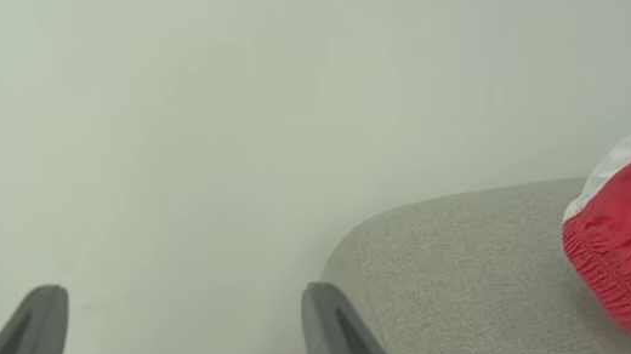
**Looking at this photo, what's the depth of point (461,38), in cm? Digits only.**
54.1

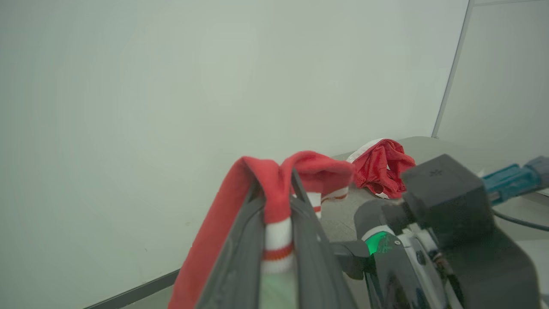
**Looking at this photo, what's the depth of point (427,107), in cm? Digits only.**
136.2

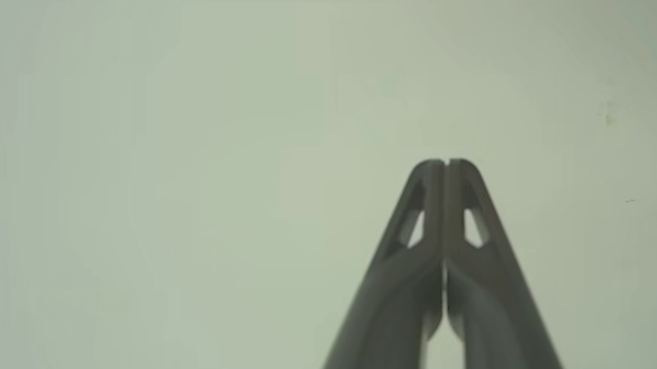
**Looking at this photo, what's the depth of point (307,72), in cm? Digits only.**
61.2

